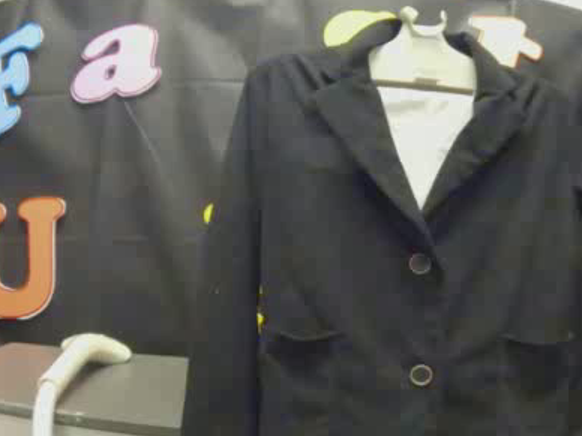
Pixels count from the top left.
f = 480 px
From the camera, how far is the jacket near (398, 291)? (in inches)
18.2
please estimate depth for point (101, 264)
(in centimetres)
92.6
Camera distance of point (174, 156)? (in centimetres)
95.1
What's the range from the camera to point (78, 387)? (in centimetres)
55.8
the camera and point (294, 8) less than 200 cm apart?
yes
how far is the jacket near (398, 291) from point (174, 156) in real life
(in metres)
0.639
